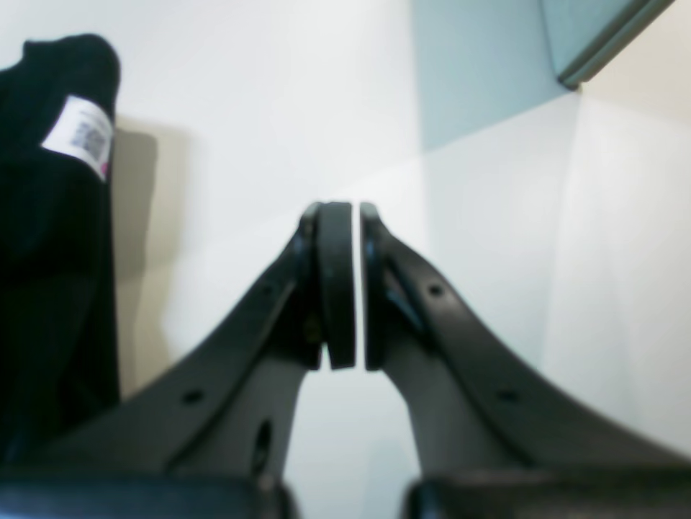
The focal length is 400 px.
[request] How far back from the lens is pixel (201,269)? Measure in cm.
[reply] Somewhere near 22.3 centimetres.
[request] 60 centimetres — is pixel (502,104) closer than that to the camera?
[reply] yes
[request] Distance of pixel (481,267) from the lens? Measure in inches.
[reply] The depth is 10.4 inches.
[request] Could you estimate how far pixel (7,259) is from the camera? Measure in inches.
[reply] 7.3 inches, roughly.
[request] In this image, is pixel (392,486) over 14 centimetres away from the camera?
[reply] yes
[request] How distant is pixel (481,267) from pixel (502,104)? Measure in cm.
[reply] About 14.3 centimetres.
